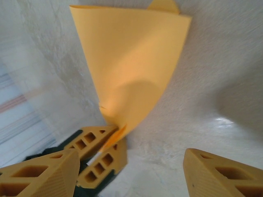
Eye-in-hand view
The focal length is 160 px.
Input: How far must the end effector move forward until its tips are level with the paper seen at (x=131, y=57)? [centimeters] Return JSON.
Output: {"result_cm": 4.6}
